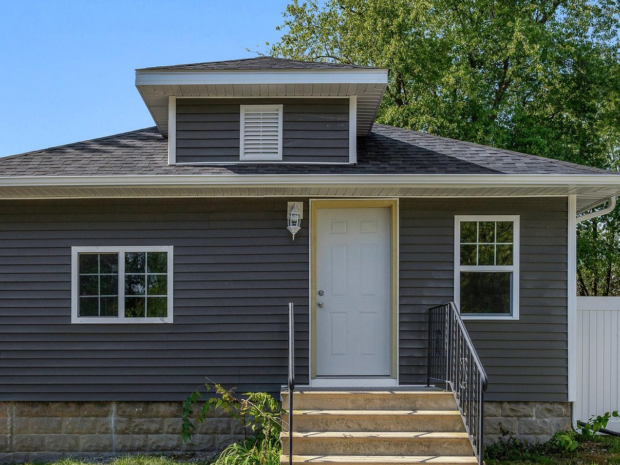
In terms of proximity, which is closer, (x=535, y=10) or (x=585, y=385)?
(x=585, y=385)

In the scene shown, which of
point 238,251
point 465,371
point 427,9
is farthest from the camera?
point 427,9

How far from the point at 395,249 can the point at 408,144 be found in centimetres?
178

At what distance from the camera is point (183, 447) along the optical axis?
7028 mm

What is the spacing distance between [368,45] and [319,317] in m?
12.3

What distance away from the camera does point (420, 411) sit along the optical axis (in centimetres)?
643

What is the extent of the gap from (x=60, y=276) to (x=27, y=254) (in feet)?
1.53

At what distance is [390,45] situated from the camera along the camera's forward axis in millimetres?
16838

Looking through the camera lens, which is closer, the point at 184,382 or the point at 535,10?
the point at 184,382

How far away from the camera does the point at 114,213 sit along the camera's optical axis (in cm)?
727

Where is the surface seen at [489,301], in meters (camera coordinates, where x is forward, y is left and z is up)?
(7.49, -2.04, -0.79)

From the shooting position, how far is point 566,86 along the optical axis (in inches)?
643

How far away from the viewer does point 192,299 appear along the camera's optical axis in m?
7.26

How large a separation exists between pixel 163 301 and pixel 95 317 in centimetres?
78

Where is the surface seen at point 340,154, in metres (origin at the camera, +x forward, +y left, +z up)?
(7.79, -0.36, 0.94)

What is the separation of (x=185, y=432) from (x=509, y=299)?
389cm

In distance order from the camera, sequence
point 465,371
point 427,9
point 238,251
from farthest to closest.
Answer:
point 427,9
point 238,251
point 465,371

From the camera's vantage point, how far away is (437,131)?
1643cm

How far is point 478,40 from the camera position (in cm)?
1676

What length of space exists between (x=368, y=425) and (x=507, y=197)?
3.10 metres

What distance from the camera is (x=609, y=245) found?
16.9 meters

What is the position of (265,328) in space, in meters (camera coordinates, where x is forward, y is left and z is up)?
(7.25, 0.51, -1.08)
